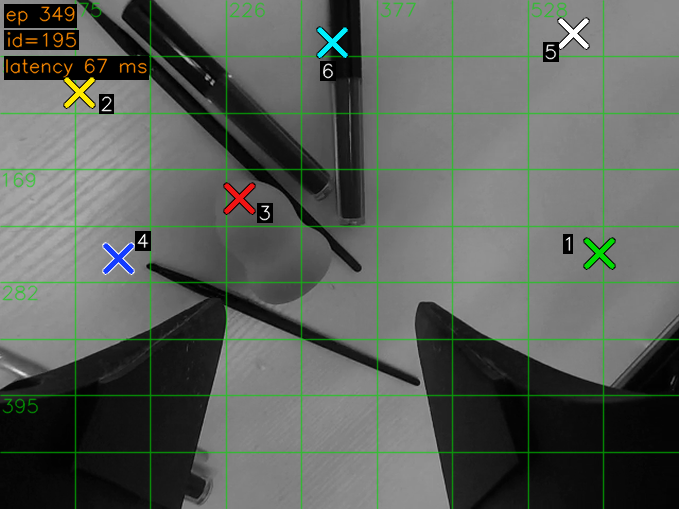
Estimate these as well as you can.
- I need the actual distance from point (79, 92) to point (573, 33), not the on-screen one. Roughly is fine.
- 9 in
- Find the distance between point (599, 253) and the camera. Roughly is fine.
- 11 in
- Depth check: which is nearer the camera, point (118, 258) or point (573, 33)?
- point (118, 258)
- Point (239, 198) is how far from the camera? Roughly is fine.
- 6 in
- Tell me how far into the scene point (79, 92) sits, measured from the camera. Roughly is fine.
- 6 in
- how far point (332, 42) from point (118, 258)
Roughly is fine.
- 5 in
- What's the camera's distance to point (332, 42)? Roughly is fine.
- 7 in
